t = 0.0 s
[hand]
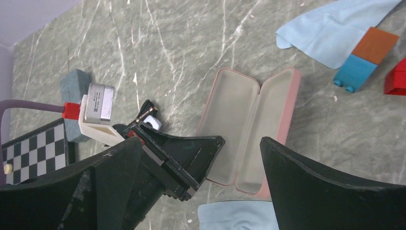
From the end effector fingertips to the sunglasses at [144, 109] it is 27.6cm.
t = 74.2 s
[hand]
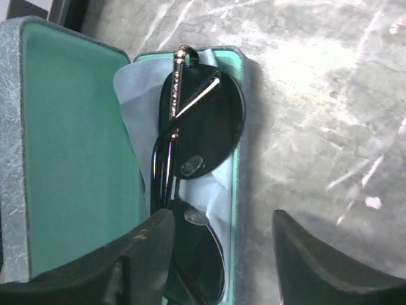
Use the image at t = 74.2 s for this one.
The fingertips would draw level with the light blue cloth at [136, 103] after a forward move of 5.0cm.
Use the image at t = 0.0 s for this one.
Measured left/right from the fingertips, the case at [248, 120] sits 6.8cm to the right.
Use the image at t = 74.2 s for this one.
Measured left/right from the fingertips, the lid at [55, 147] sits 7.3cm to the left.
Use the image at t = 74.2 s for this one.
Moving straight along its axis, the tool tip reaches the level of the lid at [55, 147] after 1.8cm.
